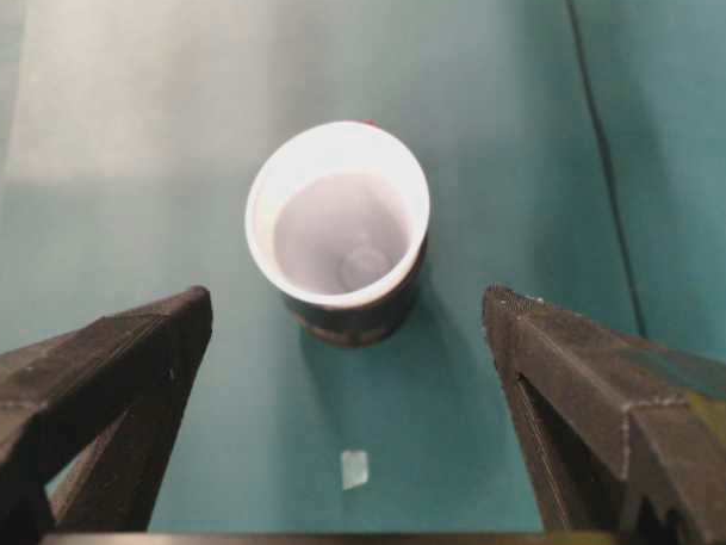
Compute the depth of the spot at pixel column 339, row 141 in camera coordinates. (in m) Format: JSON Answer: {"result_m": 0.330}
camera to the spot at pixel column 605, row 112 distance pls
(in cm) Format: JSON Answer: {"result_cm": 43.3}
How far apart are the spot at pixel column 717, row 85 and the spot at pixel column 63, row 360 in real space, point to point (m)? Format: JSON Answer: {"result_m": 0.452}
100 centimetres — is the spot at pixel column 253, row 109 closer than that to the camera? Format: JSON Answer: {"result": true}
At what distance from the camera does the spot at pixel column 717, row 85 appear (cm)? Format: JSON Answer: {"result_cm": 44.1}
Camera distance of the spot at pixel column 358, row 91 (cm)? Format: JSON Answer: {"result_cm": 44.0}
